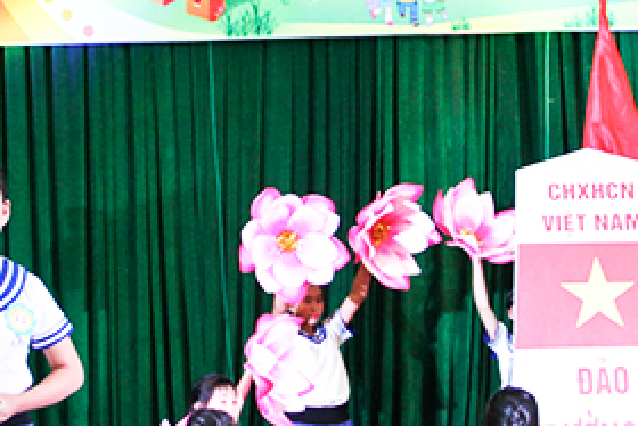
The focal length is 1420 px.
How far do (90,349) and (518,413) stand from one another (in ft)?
7.46

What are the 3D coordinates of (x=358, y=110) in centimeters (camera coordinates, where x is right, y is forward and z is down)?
(15, 544, -39)

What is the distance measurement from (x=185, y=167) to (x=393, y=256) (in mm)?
1067

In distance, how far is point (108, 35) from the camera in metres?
5.26

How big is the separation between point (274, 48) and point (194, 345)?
1.16 meters

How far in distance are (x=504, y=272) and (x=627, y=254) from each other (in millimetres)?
1091

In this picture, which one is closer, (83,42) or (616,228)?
(616,228)

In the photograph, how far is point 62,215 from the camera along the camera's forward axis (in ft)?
17.7

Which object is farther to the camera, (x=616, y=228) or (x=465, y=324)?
(x=465, y=324)

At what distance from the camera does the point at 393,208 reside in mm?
4725

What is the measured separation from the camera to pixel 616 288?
424 centimetres

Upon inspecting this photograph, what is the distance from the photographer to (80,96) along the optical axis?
544cm

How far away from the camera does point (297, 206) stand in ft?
15.2

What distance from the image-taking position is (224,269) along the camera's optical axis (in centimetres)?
537

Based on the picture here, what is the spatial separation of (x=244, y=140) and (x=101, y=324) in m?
0.87

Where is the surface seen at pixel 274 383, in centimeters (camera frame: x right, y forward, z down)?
(-14, 435, 52)

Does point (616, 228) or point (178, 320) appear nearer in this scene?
point (616, 228)

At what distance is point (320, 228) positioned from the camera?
4.63 metres

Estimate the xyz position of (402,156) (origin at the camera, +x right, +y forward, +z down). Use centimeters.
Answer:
(32, 538, -22)

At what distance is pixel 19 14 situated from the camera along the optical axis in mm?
5245

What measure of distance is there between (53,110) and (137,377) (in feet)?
3.45
